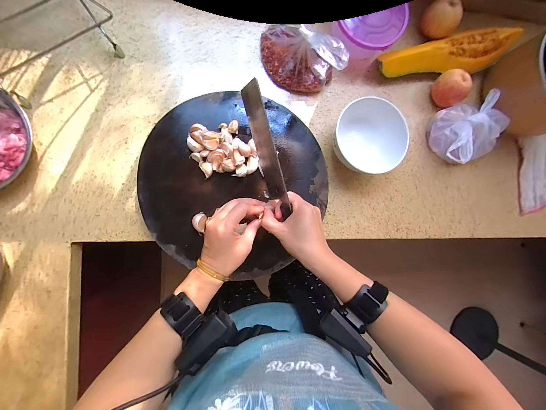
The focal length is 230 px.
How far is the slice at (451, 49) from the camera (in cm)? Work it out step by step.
Edges: (380, 71), (524, 31)
Real size ≈ 35.7 cm
Size in pixels = √((524 − 380)² + (71 − 31)²) = 149 px
Distance = focal length × real size ÷ size in pixels = 230 × 35.7 ÷ 149 = 55.1 cm
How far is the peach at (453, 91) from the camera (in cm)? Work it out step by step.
Edges: (430, 88), (472, 88)
Real size ≈ 10.0 cm
Size in pixels = 472 − 430 = 42 px
Distance = focal length × real size ÷ size in pixels = 230 × 10.0 ÷ 42 = 54.8 cm
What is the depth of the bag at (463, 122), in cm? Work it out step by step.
Edges: (429, 148), (507, 116)
Real size ≈ 19.9 cm
Size in pixels = √((507 − 429)² + (148 − 116)²) = 84 px
Distance = focal length × real size ÷ size in pixels = 230 × 19.9 ÷ 84 = 54.5 cm
